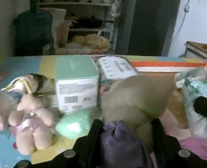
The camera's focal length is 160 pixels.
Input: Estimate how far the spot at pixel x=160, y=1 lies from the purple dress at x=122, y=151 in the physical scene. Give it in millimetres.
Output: 2082 mm or so.
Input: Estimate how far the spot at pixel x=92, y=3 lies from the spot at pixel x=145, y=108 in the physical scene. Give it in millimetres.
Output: 1913 mm or so.
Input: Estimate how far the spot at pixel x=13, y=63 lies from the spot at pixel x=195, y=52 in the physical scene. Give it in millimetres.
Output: 1286 mm or so.
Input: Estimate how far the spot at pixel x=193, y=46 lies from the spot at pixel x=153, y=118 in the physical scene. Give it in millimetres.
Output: 1283 mm or so.
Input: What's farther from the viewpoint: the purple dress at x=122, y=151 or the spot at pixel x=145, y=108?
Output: That would be the spot at pixel x=145, y=108.
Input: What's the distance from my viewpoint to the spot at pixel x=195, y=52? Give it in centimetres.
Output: Approximately 115.5 cm.
